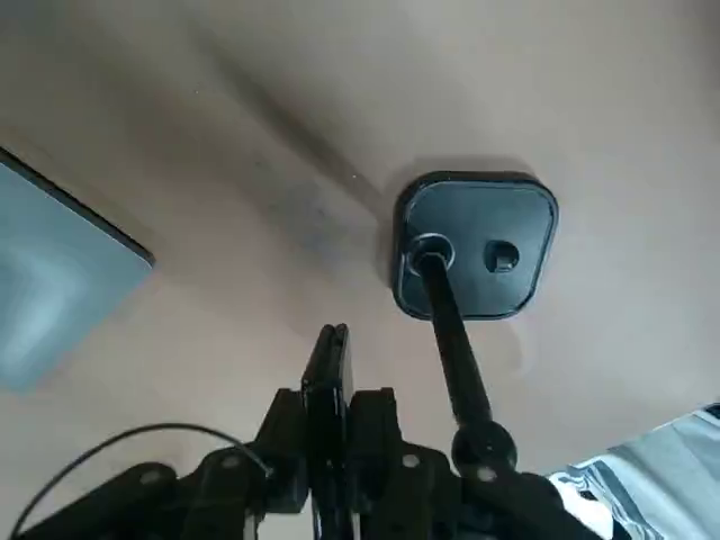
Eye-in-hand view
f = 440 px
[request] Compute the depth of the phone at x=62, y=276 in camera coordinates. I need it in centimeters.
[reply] 33.0 centimeters
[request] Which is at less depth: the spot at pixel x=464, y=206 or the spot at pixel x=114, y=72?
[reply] The spot at pixel x=114, y=72
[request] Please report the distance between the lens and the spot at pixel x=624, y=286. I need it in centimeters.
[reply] 39.4 centimeters
